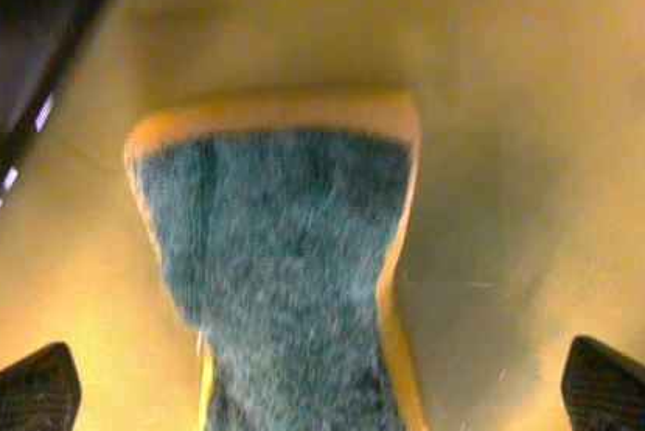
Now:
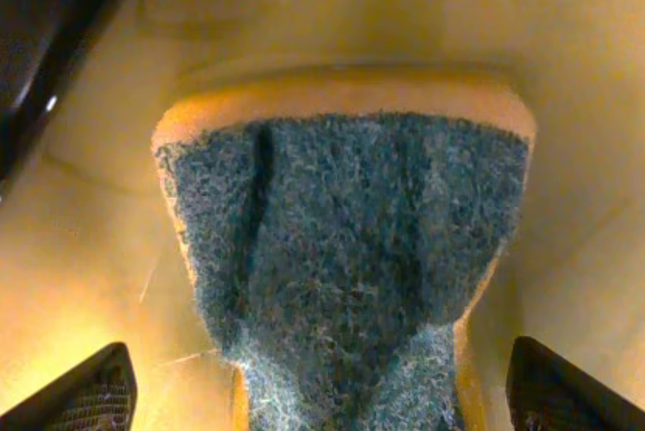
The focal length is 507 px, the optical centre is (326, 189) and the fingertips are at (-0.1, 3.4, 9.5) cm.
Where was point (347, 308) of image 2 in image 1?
[279, 277]
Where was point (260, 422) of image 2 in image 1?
[222, 377]
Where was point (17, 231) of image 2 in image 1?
[20, 220]
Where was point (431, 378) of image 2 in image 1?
[357, 335]
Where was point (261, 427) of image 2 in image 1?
[223, 381]
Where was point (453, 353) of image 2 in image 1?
[376, 314]
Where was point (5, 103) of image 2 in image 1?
[3, 122]
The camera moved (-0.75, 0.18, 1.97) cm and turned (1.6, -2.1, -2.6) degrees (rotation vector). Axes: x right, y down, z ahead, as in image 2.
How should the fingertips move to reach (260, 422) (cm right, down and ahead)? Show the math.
Match in image 1: (222, 377)
Lens distortion: small
With the camera's turn undone = (222, 377) rotated by (-1.6, 2.1, 2.6) degrees = (231, 387)
Shift in y = 387 - 422 = -35 px
Pixels from centre = 387 - 189 = 198 px
Depth = (focal length × move down - pixels from centre × move ahead) / shift = (507 × 0.18 - 198 × 1.97) / (-35) = (91.26 - 390.06) / (-35) = -298.8 / (-35) = 8.5 cm
Right of the camera = (x - centre x) × depth / focal length = (260 - 326) × 8.5 / 507 = -1.1 cm
Down from the camera = (y - centre y) × depth / focal length = (422 - 189) × 8.5 / 507 = 3.9 cm
From the fingertips = (right, down, depth) - fingertips = (-1.1, 3.9, 8.5) - (-0.1, 3.4, 9.5) = (-1.0, 0.5, -1.0) cm
Would closing now pinch that exact spot? yes
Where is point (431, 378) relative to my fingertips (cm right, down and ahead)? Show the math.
Match in image 1: (357, 335)
Lens distortion: small
With the camera's turn undone = (357, 335) rotated by (-1.6, 2.1, 2.6) degrees = (369, 353)
Shift in x = 369 - 431 = -62 px
Pixels from centre = 369 - 326 = 43 px
Depth = (focal length × move right - pixels from centre × move ahead) / shift = (507 × (-0.75) - 43 × 1.97) / (-62) = (-380.25 - 84.71) / (-62) = -464.96 / (-62) = 7.5 cm
Right of the camera = (x - centre x) × depth / focal length = (431 - 326) × 7.5 / 507 = 1.6 cm
Down from the camera = (y - centre y) × depth / focal length = (378 - 189) × 7.5 / 507 = 2.8 cm
From the fingertips = (right, down, depth) - fingertips = (1.6, 2.8, 7.5) - (-0.1, 3.4, 9.5) = (1.7, -0.6, -2.0) cm
Would closing now pinch that exact spot? maybe
